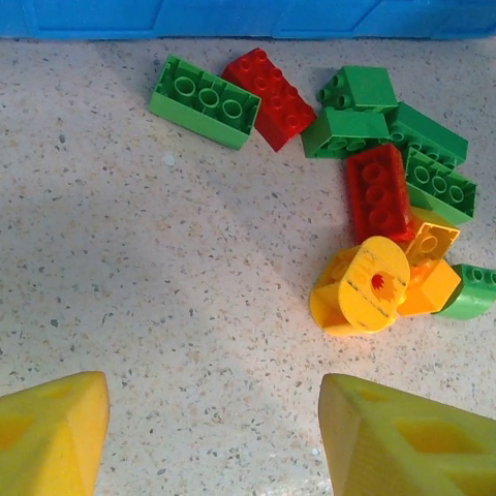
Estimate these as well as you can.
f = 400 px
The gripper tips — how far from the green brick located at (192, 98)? 19.9 cm
